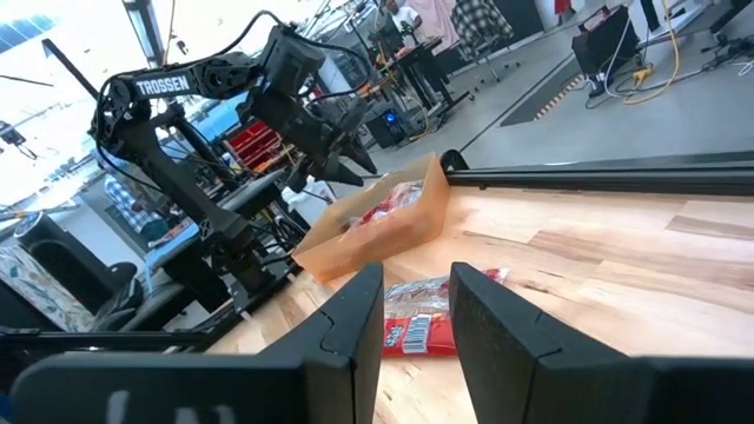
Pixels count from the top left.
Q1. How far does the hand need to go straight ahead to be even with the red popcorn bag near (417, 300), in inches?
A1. 10.4

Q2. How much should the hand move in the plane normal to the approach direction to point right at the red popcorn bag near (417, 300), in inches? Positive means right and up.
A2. 1.1, -7.1

